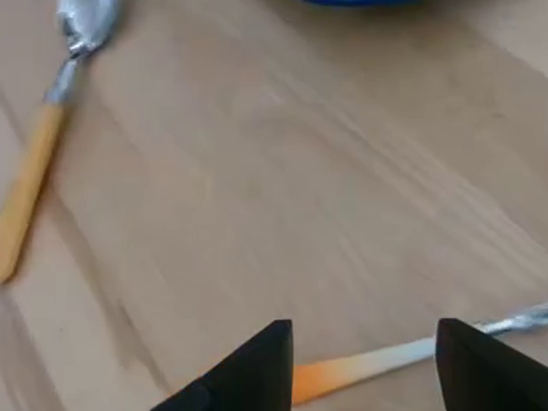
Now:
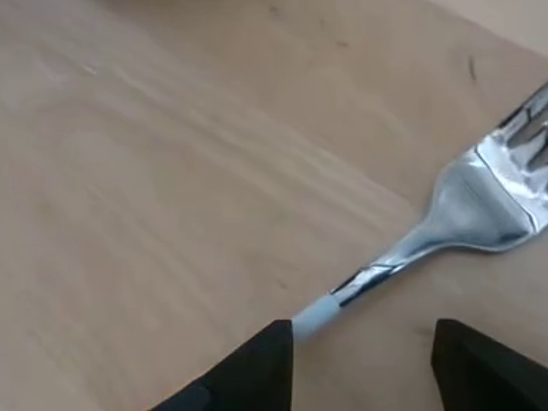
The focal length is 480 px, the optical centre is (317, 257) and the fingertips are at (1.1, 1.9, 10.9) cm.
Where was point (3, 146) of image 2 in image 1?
[230, 141]
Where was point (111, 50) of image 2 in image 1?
[321, 86]
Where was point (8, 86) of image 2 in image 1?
[239, 98]
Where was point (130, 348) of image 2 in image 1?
[308, 310]
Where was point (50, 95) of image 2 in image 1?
[271, 111]
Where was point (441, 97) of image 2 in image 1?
out of view
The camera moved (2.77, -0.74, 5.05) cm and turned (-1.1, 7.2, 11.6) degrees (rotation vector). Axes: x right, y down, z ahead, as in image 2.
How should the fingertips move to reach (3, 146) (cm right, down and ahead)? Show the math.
In image 1: (230, 141)
Lens distortion: small
With the camera's turn undone = (230, 141) rotated by (1.1, -7.2, -11.6) degrees = (142, 154)
Shift in x = 142 - 3 = 139 px
Pixels from centre = 142 - 317 = -175 px
Depth = (focal length × move right - pixels from centre × move ahead) / shift = (480 × 2.77 - (-175) × 5.05) / 139 = (1329.6 - (-883.75)) / 139 = 2213.35 / 139 = 15.9 cm
Right of the camera = (x - centre x) × depth / focal length = (3 - 317) × 15.9 / 480 = -10.4 cm
Down from the camera = (y - centre y) × depth / focal length = (146 - 257) × 15.9 / 480 = -3.7 cm
From the fingertips = (right, down, depth) - fingertips = (-10.4, -3.7, 15.9) - (1.1, 1.9, 10.9) = (-11.5, -5.6, 5.0) cm
Between the fingers? no
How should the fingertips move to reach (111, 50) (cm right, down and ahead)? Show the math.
In image 1: (321, 86)
Lens distortion: small
With the camera's turn undone = (321, 86) rotated by (1.1, -7.2, -11.6) degrees = (224, 82)
Shift in x = 224 - 111 = 113 px
Pixels from centre = 224 - 317 = -93 px
Depth = (focal length × move right - pixels from centre × move ahead) / shift = (480 × 2.77 - (-93) × 5.05) / 113 = (1329.6 - (-469.65)) / 113 = 1799.25 / 113 = 15.9 cm
Right of the camera = (x - centre x) × depth / focal length = (111 - 317) × 15.9 / 480 = -6.8 cm
Down from the camera = (y - centre y) × depth / focal length = (50 - 257) × 15.9 / 480 = -6.9 cm
From the fingertips = (right, down, depth) - fingertips = (-6.8, -6.9, 15.9) - (1.1, 1.9, 10.9) = (-7.9, -8.8, 5.0) cm
Between the fingers? no
